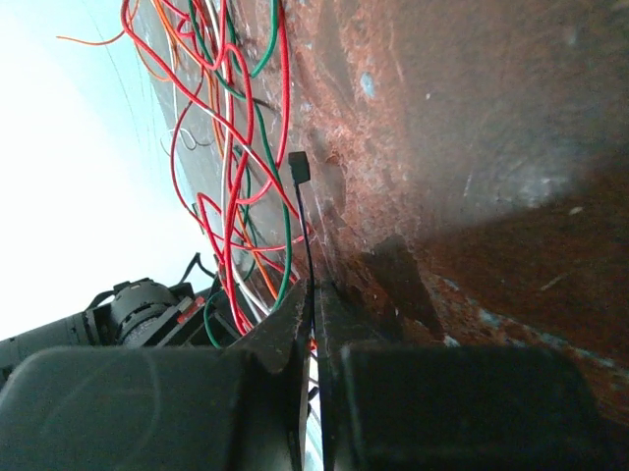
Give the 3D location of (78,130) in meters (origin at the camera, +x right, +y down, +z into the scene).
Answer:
(-0.405, -0.182, 0.646)

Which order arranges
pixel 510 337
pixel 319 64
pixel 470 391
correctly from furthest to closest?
pixel 319 64 → pixel 510 337 → pixel 470 391

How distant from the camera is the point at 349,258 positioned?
0.119m

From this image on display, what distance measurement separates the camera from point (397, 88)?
6.8 centimetres

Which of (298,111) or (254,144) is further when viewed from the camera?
(254,144)

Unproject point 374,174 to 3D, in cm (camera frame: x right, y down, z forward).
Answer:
(1.3, -1.4, 8.7)

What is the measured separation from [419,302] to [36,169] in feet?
2.476

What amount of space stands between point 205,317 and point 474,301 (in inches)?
6.81

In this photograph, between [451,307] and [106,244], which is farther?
[106,244]

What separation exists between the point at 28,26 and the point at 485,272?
2.466 ft

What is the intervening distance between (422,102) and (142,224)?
2.569 ft

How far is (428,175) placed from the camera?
2.73 inches

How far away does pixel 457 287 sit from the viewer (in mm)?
74

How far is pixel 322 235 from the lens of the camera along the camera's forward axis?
135 mm

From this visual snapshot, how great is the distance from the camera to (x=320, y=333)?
90 mm

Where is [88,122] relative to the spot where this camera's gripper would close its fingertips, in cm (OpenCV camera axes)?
(-38.2, -21.6, 50.0)

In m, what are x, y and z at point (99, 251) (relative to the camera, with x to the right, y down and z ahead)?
(-0.421, 0.025, 0.742)

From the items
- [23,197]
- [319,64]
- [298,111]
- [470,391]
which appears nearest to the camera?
[470,391]

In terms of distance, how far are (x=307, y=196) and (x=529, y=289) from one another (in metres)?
0.087

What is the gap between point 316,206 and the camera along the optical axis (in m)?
0.129

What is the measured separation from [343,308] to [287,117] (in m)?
0.058

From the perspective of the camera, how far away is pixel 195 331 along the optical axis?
0.701 feet

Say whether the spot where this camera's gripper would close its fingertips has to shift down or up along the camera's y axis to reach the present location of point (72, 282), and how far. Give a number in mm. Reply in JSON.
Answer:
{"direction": "down", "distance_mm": 67}

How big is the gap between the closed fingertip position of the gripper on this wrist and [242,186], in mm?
86

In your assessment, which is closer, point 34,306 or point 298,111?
point 298,111

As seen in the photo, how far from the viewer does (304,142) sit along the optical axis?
0.118m

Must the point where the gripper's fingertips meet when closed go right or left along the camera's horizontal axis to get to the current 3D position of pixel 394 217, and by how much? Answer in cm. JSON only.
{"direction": "right", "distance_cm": 2.3}
